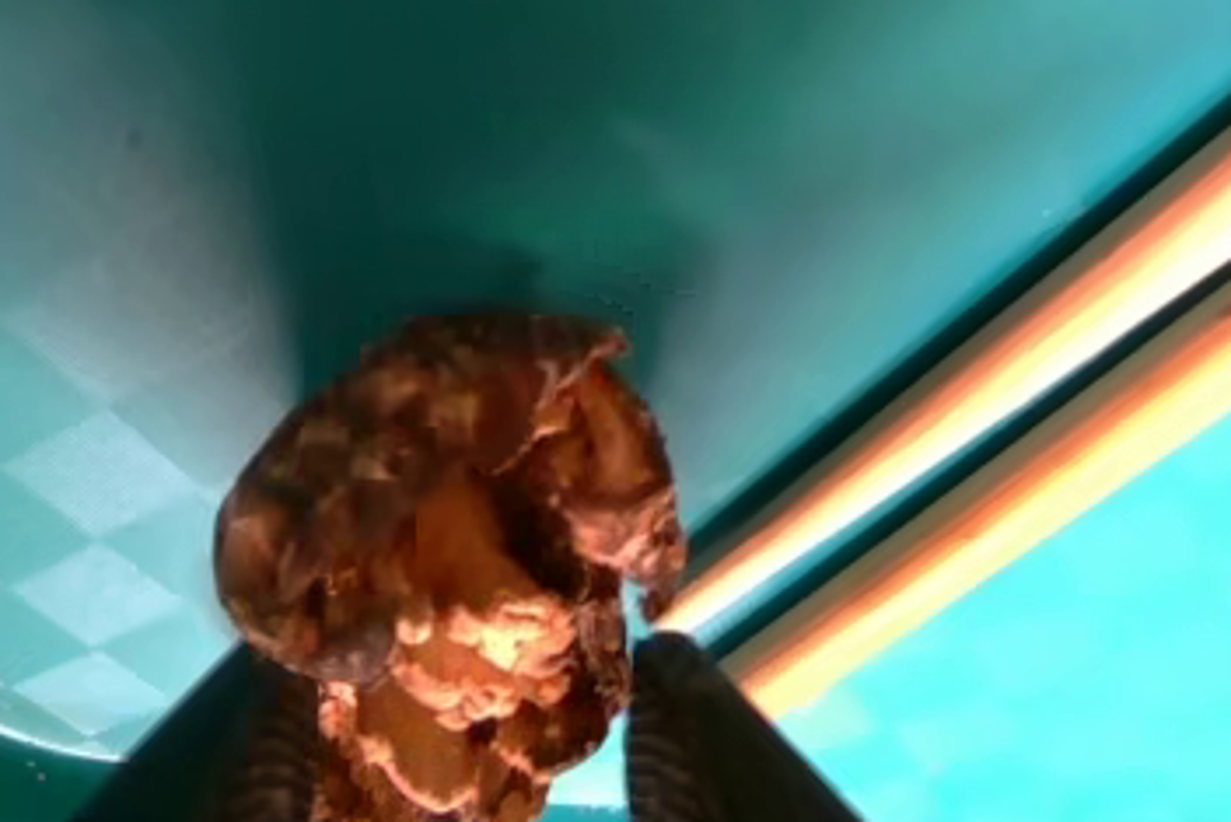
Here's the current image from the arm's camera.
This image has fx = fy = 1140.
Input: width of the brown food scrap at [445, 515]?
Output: approximately 3.0 cm
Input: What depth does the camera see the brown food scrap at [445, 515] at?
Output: approximately 7.9 cm
